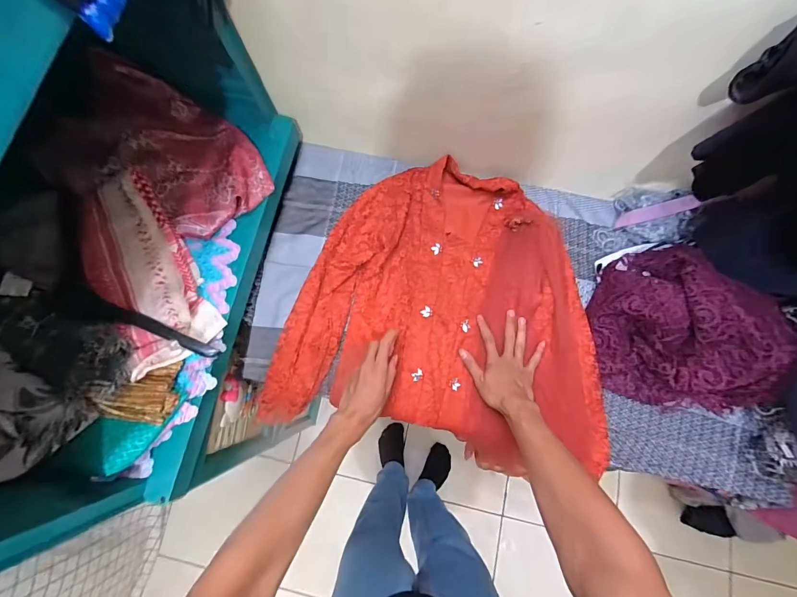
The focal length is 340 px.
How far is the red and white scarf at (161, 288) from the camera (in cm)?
56.4
